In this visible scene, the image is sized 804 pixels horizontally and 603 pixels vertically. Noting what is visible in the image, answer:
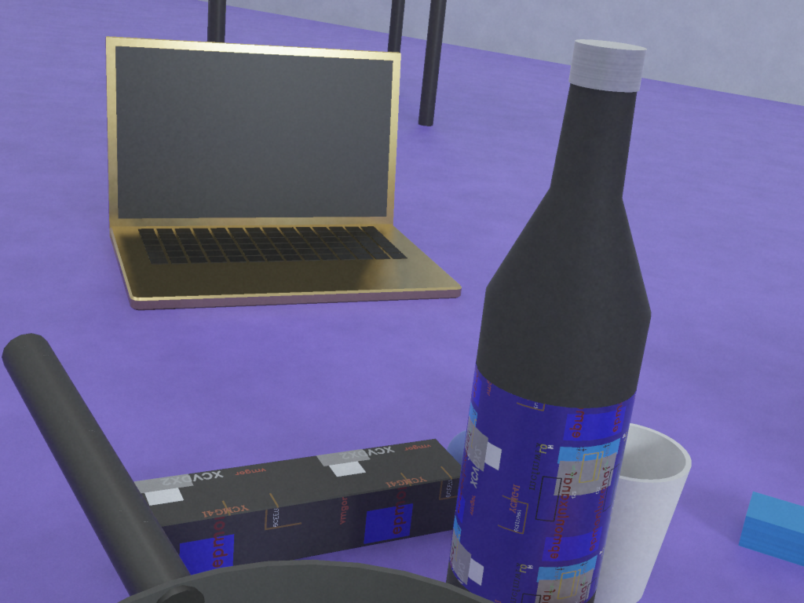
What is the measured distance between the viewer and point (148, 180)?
3.463 ft

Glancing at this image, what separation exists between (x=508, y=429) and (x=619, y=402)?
51 millimetres

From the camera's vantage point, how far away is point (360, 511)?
570mm

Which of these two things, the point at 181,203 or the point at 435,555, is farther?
the point at 181,203

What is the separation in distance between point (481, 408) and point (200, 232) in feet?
2.175

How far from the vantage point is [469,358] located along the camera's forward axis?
852 mm

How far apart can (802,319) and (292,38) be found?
2130 mm

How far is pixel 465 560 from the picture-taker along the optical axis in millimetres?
486

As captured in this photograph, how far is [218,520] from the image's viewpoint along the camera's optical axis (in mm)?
531

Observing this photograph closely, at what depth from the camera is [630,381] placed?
447 mm

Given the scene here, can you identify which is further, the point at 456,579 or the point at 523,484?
the point at 456,579

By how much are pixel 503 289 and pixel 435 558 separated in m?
0.206

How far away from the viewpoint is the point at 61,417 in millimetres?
420

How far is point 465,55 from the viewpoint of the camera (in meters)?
2.895

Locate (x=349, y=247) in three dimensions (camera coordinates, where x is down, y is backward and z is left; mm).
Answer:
(-57, -1064, 56)

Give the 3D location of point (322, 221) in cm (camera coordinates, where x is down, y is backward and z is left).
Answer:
(-9.1, -113.4, 9.0)

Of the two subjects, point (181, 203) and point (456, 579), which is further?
point (181, 203)
